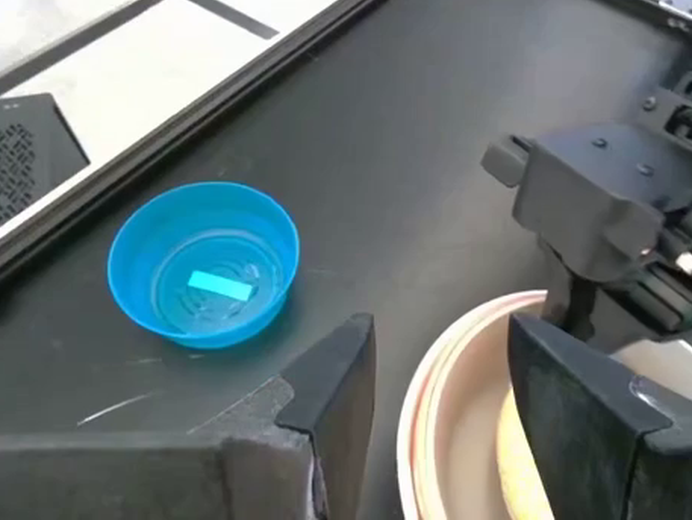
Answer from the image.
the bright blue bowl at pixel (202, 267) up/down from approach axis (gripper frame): 83 millimetres down
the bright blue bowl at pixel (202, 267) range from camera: 372 millimetres
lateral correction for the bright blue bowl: Left
